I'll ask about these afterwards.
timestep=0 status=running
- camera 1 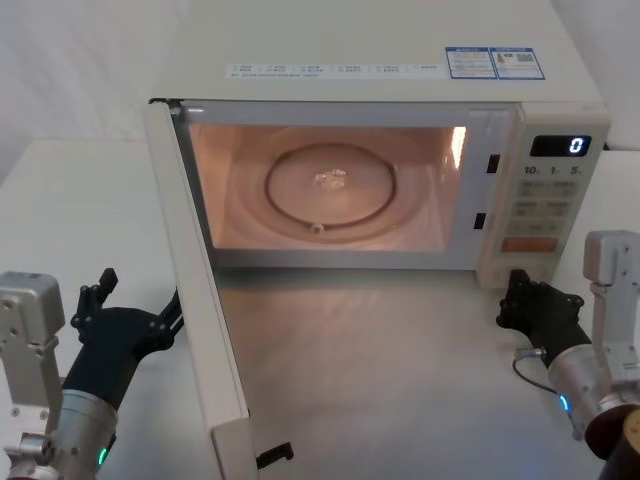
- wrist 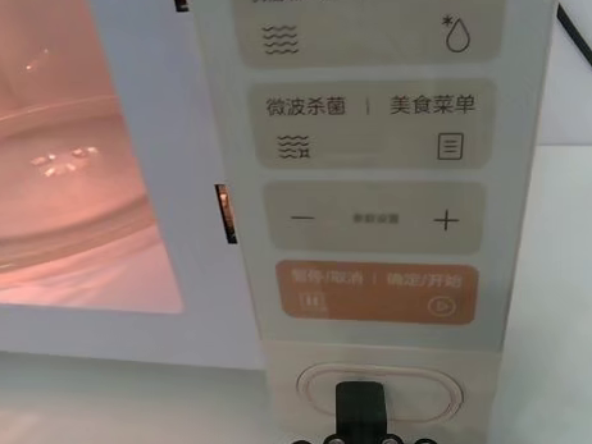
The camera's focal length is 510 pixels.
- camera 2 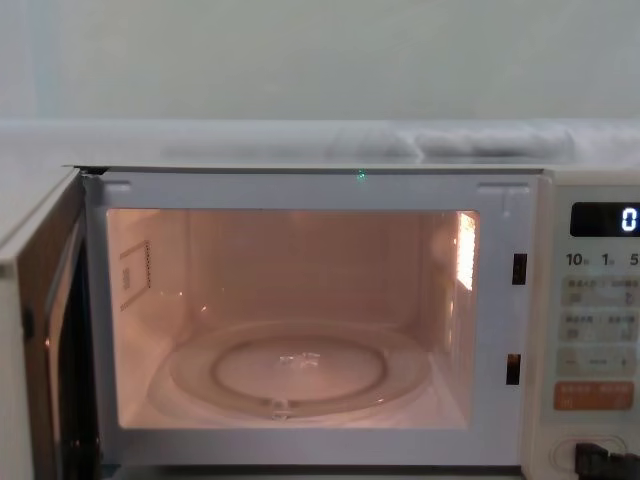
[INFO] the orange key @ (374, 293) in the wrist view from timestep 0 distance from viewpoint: 15.0 cm.
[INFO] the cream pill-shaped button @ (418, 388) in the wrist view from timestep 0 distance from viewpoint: 16.9 cm.
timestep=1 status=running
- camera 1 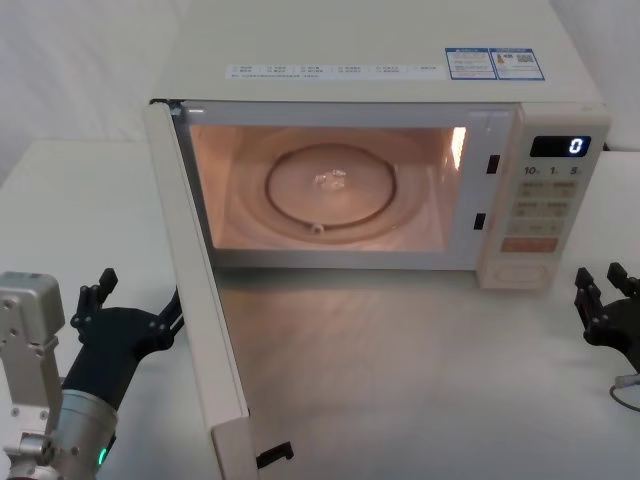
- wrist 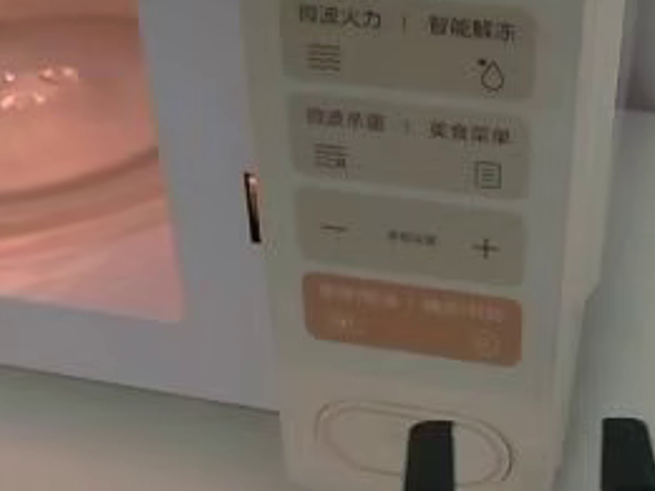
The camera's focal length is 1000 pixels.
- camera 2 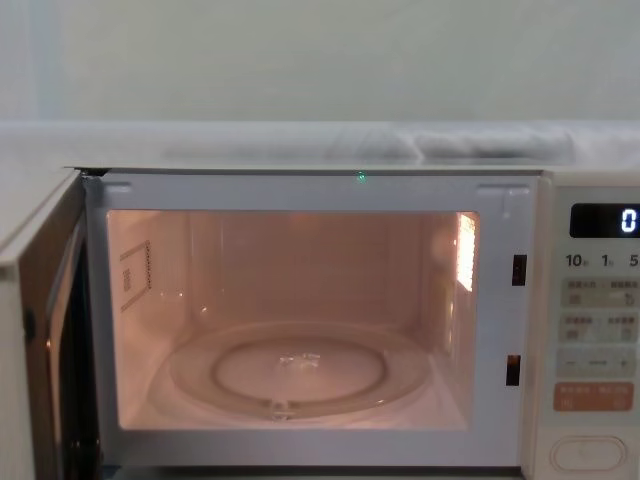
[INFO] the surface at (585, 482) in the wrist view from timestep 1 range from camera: 33.4 cm.
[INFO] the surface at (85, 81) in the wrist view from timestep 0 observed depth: 45.3 cm.
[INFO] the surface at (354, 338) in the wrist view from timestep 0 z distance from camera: 16.2 cm.
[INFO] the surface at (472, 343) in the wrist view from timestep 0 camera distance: 15.4 cm.
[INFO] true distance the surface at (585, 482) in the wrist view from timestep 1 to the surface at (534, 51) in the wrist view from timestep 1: 17.9 cm.
